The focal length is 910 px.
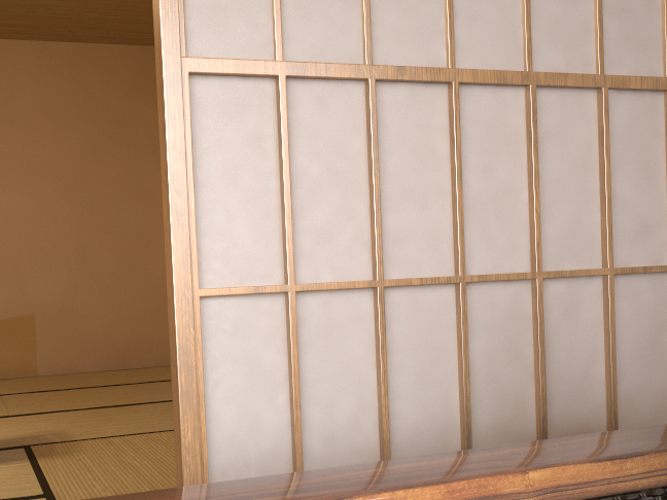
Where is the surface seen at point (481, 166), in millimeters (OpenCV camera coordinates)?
(481, -272, 3016)

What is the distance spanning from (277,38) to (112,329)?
19.7 ft

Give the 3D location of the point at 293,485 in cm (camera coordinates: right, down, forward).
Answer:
(-4, 22, 84)

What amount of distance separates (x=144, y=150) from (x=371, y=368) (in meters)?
5.01

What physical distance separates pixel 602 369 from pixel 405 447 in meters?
0.76

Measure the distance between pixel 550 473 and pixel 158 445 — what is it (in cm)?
314

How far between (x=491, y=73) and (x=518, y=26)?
5.56ft

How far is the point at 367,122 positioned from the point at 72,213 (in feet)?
19.5

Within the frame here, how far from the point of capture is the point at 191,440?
1.16m

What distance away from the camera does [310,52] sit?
267 centimetres

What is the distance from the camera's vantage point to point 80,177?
6913 mm

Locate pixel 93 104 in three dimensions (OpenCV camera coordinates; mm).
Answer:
(-1830, -1106, 6968)

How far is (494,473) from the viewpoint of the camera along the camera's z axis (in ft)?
2.83

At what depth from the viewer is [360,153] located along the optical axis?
2540mm

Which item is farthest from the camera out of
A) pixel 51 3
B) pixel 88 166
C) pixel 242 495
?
pixel 88 166

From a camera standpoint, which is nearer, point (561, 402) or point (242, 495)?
point (242, 495)

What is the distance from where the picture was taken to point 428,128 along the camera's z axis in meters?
2.92

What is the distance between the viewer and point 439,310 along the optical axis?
2.76 m

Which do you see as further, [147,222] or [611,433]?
[147,222]

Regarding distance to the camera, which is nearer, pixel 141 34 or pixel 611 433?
pixel 611 433

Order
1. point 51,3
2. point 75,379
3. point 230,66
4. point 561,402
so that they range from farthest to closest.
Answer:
point 75,379 → point 51,3 → point 561,402 → point 230,66

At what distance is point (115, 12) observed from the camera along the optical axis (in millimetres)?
6218

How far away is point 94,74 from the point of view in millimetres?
6980
